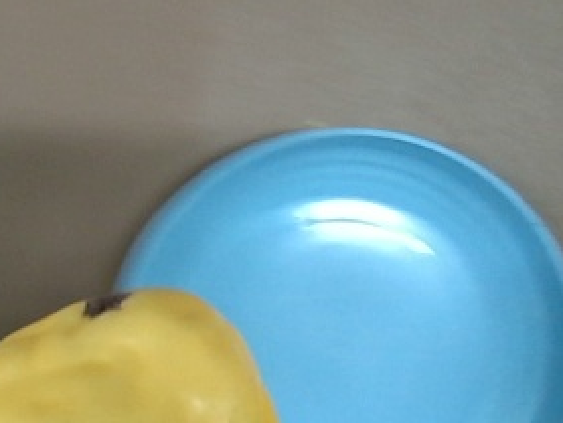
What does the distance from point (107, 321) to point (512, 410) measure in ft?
0.853

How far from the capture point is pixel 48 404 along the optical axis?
0.386 ft

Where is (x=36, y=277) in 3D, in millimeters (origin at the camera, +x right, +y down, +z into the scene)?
(-111, 30, 335)

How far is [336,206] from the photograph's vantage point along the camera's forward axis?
334 mm

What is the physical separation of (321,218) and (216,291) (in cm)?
5.5

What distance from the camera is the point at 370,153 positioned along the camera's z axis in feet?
1.067

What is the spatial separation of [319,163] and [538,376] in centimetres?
13.2

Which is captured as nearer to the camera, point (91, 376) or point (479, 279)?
point (91, 376)

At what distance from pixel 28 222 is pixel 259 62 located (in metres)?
0.125

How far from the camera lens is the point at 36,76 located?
326 millimetres

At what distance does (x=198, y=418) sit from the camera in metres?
0.121

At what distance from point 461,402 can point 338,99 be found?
14.3 cm

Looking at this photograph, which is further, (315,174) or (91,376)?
(315,174)

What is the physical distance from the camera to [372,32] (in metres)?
0.336

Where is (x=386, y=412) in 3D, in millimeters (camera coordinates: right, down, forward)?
(45, 88, 345)

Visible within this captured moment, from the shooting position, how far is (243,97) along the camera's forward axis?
33.4cm

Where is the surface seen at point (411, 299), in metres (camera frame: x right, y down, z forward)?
(0.056, 0.038, 0.342)

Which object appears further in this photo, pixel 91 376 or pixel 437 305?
pixel 437 305

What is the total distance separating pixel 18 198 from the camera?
13.04 inches

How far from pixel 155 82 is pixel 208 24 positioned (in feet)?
0.111

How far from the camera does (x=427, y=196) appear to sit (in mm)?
333
